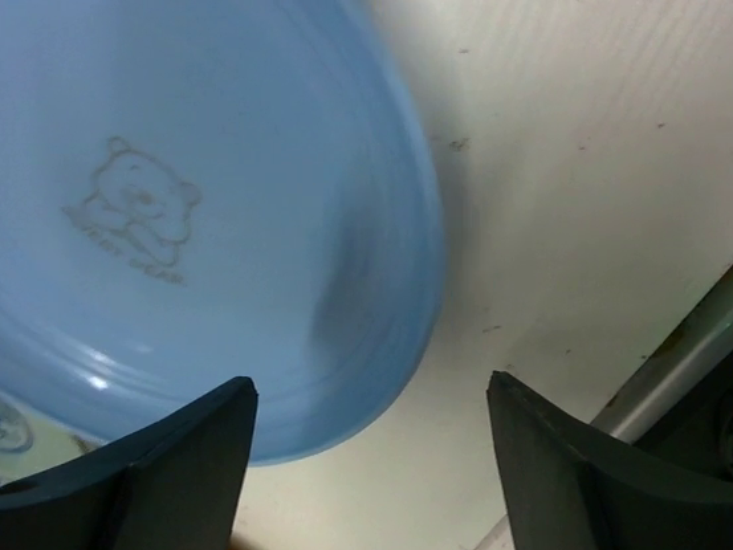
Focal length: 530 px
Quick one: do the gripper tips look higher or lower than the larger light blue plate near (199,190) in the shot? lower
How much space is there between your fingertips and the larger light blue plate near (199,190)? about 3.2 inches
